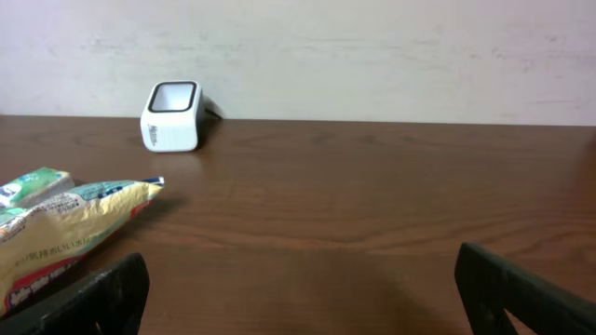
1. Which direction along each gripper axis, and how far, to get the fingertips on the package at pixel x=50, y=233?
204 millimeters left, 83 millimeters down and 130 millimeters forward
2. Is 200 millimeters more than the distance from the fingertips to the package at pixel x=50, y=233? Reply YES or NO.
NO
